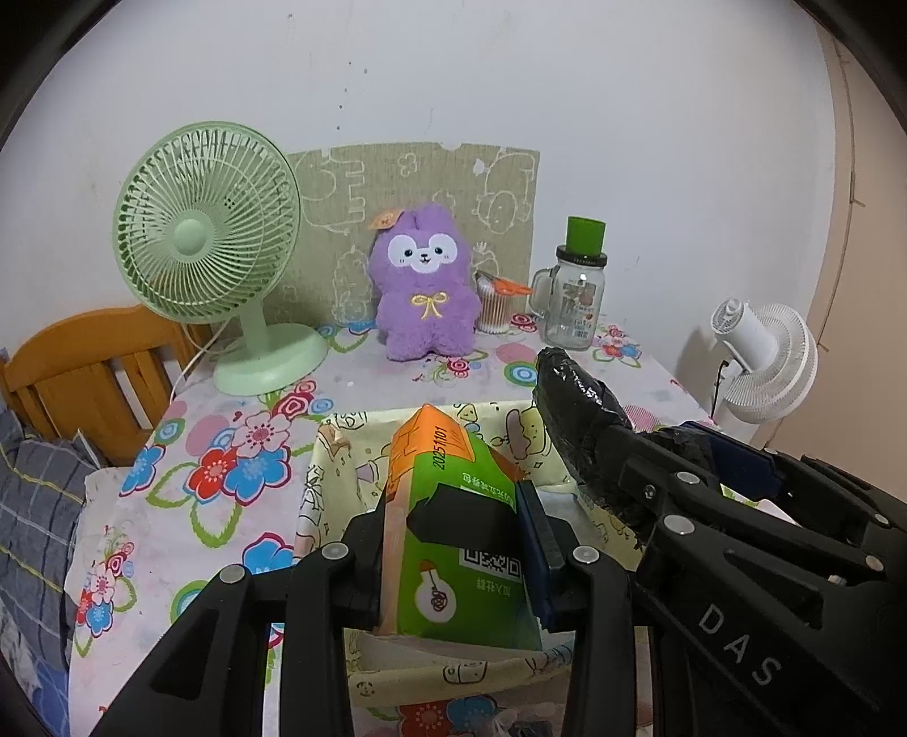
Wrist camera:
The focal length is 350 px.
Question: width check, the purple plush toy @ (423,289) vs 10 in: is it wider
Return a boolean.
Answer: False

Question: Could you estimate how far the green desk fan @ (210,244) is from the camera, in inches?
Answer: 9

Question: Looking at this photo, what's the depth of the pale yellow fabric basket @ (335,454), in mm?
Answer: 193

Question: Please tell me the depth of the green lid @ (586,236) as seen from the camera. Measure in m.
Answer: 0.40

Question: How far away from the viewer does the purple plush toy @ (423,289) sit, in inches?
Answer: 16

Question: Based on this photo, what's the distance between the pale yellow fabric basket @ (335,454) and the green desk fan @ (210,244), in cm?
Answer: 24

